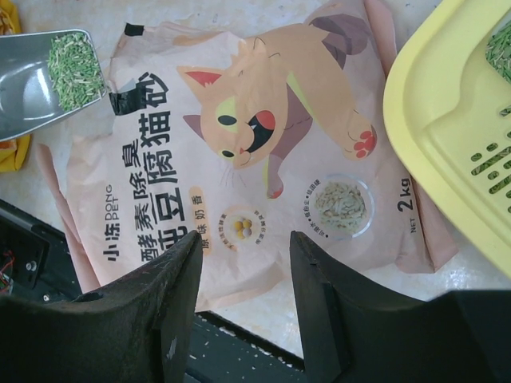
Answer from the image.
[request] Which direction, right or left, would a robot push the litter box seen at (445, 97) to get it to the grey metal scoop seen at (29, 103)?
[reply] left
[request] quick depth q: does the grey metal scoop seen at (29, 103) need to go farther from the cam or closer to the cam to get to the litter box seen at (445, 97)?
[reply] closer
